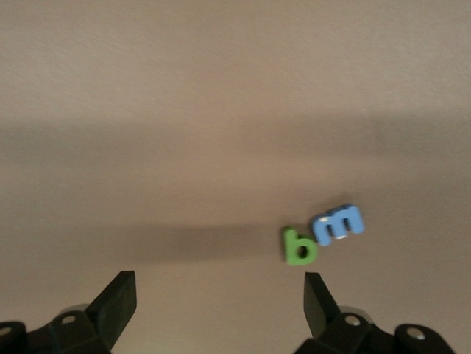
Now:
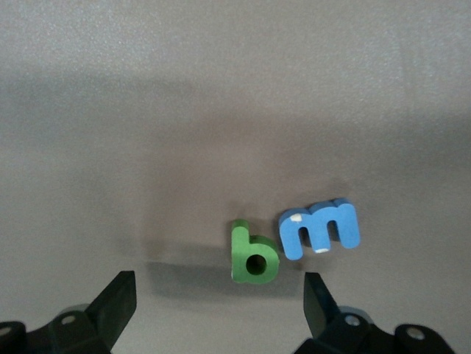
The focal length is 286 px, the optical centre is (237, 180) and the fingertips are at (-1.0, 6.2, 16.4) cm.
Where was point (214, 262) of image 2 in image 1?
[274, 254]
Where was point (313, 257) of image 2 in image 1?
[337, 242]
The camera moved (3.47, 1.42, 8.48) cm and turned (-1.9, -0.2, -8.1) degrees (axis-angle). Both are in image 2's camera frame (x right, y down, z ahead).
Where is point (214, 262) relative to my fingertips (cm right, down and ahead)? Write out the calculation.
In image 1: (274, 254)
Lens distortion: small
Without the rotation = (274, 254) rotated by (1.9, 0.2, 8.1) degrees = (265, 249)
Shift in x = 265 - 214 = 51 px
Pixels from centre = 265 - 237 = 28 px
Depth = (focal length * move right - pixels from centre * move ahead) / shift = (286 * 3.47 - 28 * 8.48) / 51 = (992.42 - 237.44) / 51 = 754.98 / 51 = 14.8 cm
Right of the camera = (x - centre x) * depth / focal length = (214 - 237) * 14.8 / 286 = -1.2 cm
Down from the camera = (y - centre y) * depth / focal length = (262 - 180) * 14.8 / 286 = 4.2 cm
From the fingertips = (right, down, depth) - fingertips = (-1.2, 4.2, 14.8) - (-1.0, 6.2, 16.4) = (-0.2, -2.0, -1.6) cm
Would closing now pinch that exact spot? no
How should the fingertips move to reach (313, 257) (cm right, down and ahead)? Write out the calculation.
In image 1: (337, 242)
Lens distortion: small, but the shift is too small to rely on once the turn is undone
Estimated depth: about 14.8 cm
Right of the camera = (x - centre x) * depth / focal length = (313 - 237) * 14.8 / 286 = 3.9 cm
Down from the camera = (y - centre y) * depth / focal length = (257 - 180) * 14.8 / 286 = 4.0 cm
From the fingertips = (right, down, depth) - fingertips = (3.9, 4.0, 14.8) - (-1.0, 6.2, 16.4) = (4.9, -2.2, -1.6) cm
Would closing now pinch that exact spot? no
